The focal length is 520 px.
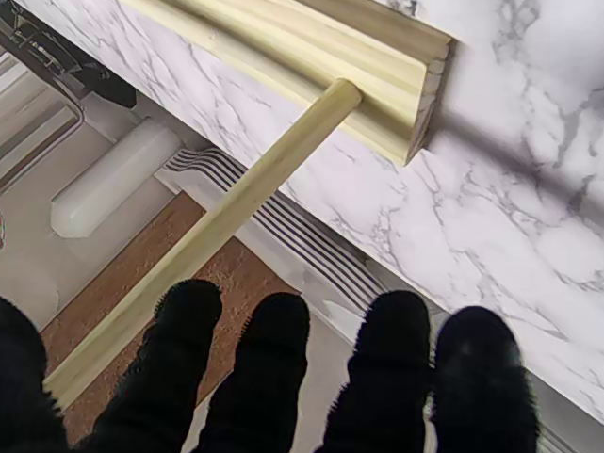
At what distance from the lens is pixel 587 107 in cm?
19.5

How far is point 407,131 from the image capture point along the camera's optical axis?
0.246 meters

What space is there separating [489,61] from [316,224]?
1.000ft

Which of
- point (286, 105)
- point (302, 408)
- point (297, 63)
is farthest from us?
point (302, 408)

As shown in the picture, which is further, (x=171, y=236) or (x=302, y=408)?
(x=171, y=236)

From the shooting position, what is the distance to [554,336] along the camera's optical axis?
1.169 ft

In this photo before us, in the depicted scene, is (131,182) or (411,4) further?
(131,182)

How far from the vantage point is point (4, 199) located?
514mm

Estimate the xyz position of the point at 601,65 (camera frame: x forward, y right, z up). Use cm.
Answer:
(17.8, 8.7, 4.8)

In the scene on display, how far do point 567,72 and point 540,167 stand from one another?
5.5 cm

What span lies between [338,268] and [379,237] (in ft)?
0.274

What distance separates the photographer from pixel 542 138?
0.723 ft

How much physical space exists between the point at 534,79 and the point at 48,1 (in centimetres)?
48.0

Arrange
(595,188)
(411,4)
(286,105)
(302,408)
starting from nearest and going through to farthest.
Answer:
1. (411,4)
2. (595,188)
3. (286,105)
4. (302,408)

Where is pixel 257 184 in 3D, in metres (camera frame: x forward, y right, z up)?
(0.232, -0.021, 0.019)

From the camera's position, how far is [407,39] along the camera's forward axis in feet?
0.679

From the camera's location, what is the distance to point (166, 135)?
0.544m

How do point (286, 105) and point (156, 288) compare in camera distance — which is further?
point (286, 105)

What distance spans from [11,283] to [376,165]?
37.8 centimetres

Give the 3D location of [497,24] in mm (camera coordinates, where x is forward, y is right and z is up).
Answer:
(188, 62, 66)

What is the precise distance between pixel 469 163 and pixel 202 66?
0.696ft

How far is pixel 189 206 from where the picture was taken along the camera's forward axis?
20.41 inches

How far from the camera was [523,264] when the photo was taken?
0.309 meters
